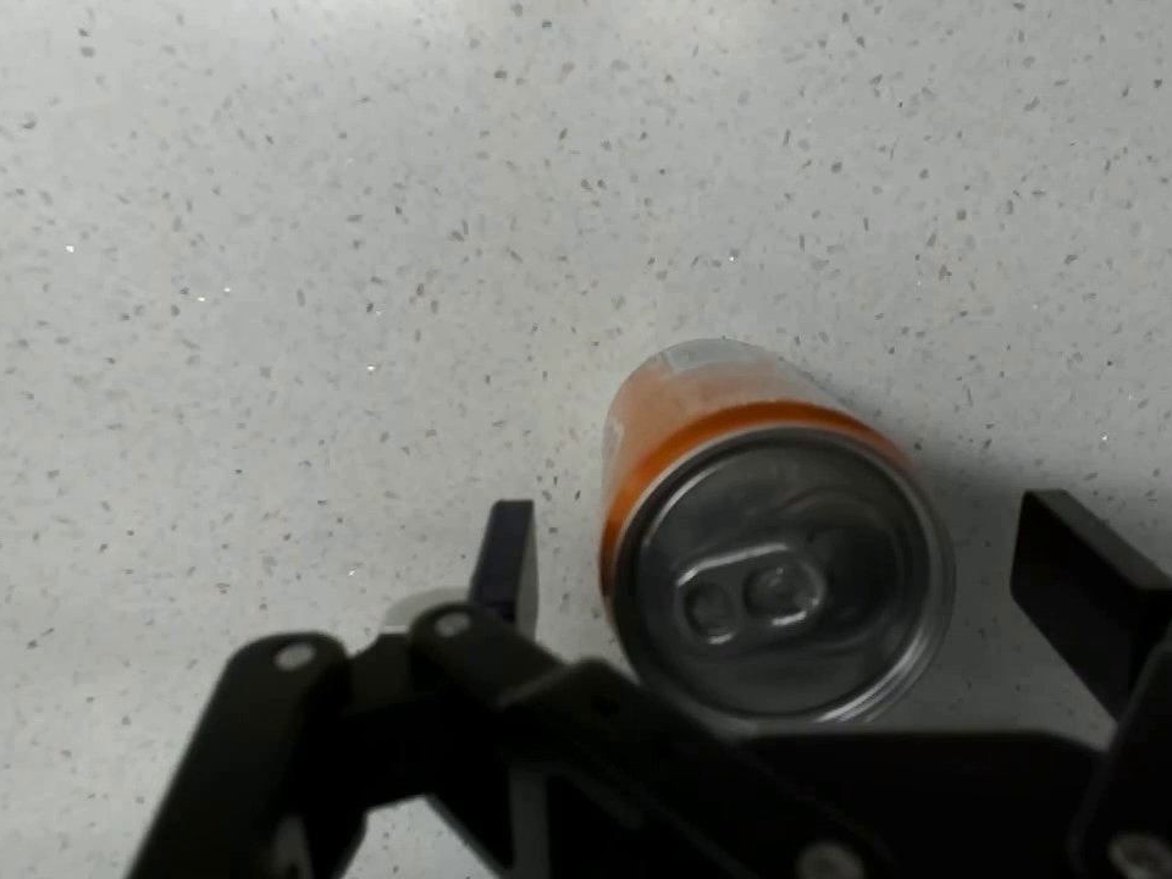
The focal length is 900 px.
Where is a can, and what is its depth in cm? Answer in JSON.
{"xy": [777, 551], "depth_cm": 13.9}
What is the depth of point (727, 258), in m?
0.232
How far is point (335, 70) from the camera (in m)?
0.221
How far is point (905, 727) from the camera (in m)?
0.260
